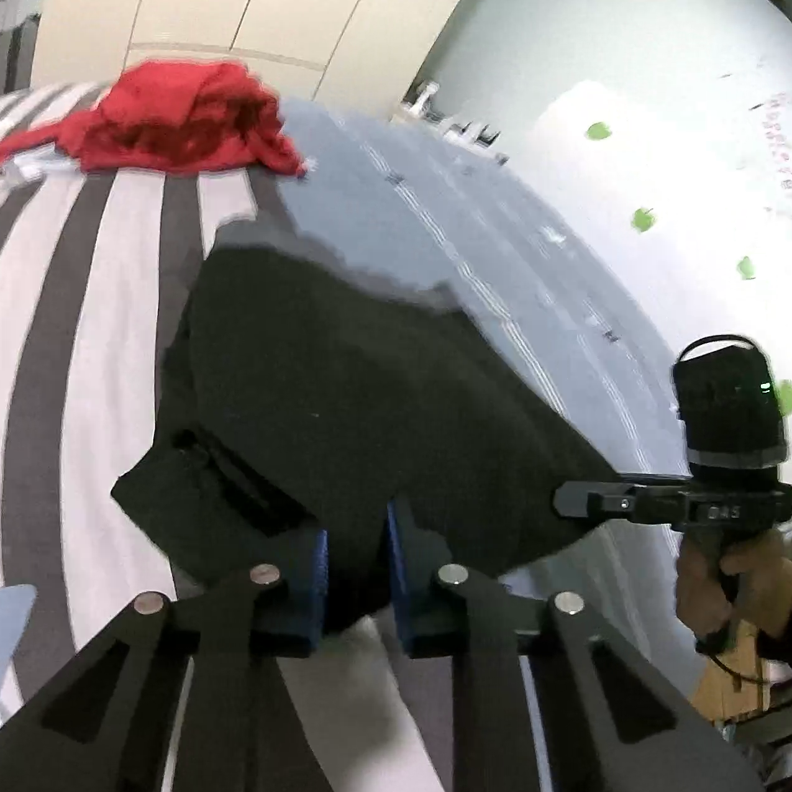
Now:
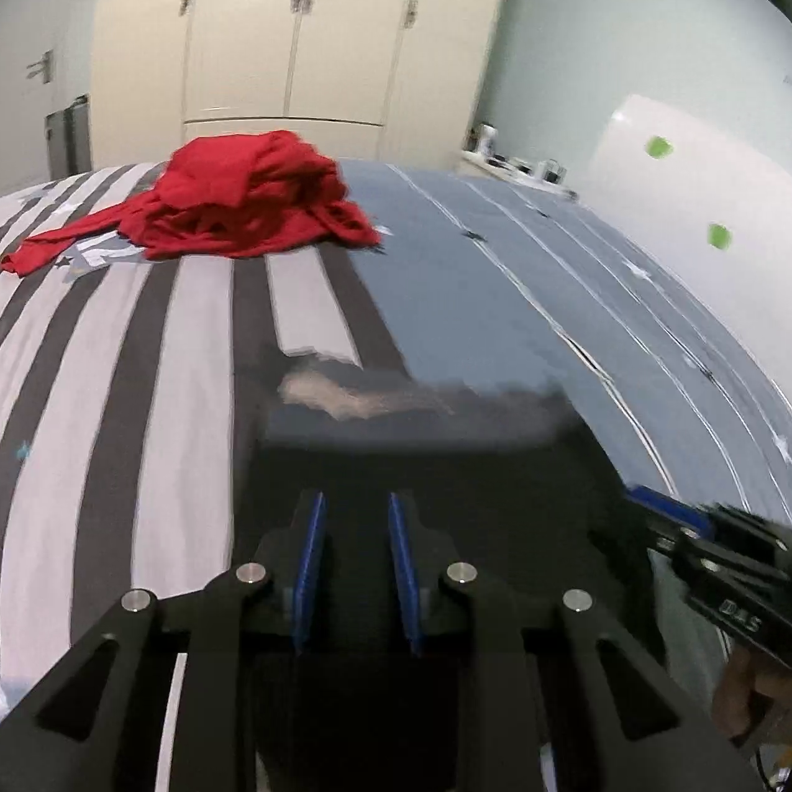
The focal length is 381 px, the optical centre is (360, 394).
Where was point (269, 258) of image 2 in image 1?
[201, 176]
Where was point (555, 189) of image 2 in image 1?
[487, 152]
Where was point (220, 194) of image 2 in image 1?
[163, 114]
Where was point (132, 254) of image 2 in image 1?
[68, 168]
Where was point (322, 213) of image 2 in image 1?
[256, 141]
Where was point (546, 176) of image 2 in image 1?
[480, 138]
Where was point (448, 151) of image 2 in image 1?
[387, 102]
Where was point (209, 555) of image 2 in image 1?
[134, 440]
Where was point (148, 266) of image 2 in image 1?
[84, 178]
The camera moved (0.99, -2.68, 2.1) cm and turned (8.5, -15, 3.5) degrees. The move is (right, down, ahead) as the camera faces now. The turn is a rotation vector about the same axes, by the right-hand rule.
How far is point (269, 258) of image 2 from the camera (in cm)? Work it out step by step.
Same point in image 1: (201, 176)
Lens distortion: too large to triangulate
Depth by eye ~ 40.0 cm
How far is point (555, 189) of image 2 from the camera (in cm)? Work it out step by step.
Same point in image 1: (487, 152)
Lens distortion: too large to triangulate
Depth by eye ~ 105.7 cm
